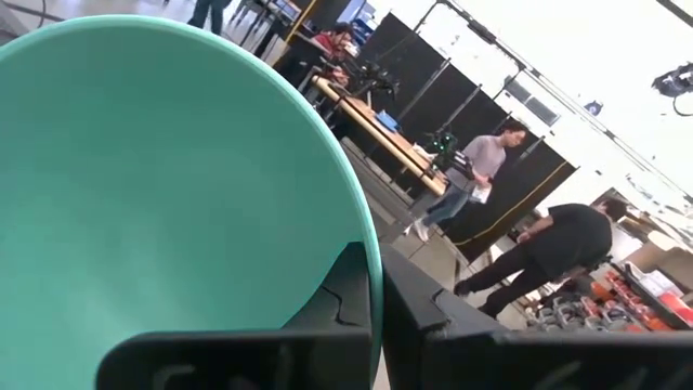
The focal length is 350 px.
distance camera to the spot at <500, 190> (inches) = 171.0
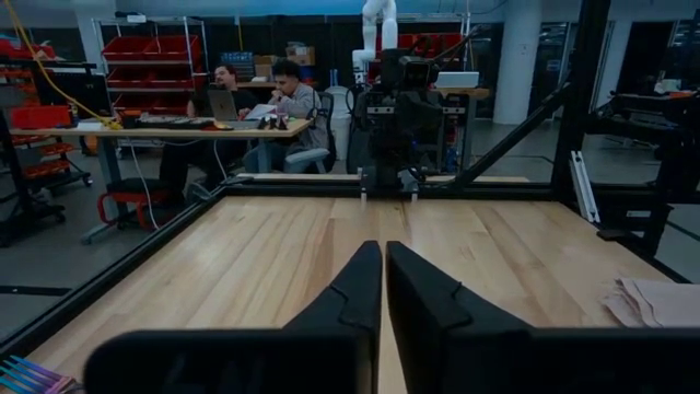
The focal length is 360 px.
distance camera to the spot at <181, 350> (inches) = 1.4
